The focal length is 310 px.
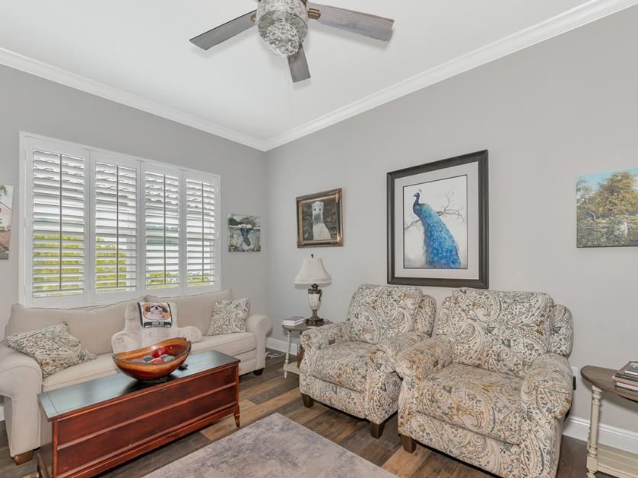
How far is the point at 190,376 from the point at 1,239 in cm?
199

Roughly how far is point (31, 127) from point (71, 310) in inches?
64.5

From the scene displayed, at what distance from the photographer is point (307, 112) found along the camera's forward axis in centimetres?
374

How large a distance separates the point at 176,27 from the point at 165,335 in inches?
101

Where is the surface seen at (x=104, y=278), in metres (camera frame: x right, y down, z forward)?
(-2.11, 0.39, 3.17)

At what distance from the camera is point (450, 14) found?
2.20 m

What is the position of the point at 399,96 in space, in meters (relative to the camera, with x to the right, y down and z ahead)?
(0.83, -1.44, 3.20)

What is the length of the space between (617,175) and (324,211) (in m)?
2.66

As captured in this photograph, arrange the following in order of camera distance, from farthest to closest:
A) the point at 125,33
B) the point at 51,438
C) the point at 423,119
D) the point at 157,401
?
the point at 423,119 > the point at 125,33 > the point at 157,401 > the point at 51,438

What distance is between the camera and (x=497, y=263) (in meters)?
2.53

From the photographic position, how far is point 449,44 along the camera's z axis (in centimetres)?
253

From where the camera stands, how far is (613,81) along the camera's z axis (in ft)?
6.80

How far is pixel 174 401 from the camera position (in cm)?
213

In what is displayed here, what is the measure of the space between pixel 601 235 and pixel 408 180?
155 cm

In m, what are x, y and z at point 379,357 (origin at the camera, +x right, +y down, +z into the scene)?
(0.44, 0.85, 2.22)

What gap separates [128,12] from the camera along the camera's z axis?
2240 mm

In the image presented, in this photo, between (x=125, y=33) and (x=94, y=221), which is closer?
(x=125, y=33)

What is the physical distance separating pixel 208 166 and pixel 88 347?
2.34 meters

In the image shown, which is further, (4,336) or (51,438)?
(4,336)

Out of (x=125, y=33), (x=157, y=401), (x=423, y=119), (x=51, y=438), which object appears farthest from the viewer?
(x=423, y=119)

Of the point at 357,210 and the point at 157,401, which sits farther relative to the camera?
the point at 357,210

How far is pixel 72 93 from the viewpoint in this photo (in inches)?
121

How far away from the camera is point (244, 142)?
4444 millimetres
